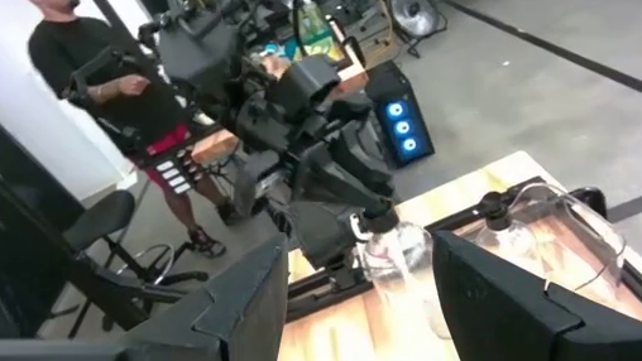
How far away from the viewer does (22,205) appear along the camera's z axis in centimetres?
59.4

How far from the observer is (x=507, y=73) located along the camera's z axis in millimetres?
2762

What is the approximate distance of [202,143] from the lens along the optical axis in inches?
68.60

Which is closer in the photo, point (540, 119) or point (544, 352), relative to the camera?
point (544, 352)

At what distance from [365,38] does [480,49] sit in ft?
3.560

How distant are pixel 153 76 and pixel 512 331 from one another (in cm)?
184.1

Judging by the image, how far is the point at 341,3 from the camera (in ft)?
13.127

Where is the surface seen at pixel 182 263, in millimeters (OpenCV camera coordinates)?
(-877, 526, 2612)

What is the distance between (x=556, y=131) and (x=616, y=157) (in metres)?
0.351

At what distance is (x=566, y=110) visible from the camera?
2187 mm

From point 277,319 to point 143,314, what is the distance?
0.714 m

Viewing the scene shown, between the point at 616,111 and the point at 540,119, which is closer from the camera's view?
the point at 616,111

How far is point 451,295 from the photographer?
0.307 feet

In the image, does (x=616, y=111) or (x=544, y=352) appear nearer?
(x=544, y=352)

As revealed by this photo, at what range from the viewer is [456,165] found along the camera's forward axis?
2222mm

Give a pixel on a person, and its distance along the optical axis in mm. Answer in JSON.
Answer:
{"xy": [118, 80], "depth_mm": 1672}

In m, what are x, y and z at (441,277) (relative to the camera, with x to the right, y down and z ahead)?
(0.030, 0.024, 0.100)

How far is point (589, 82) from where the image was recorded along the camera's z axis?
228.7 centimetres
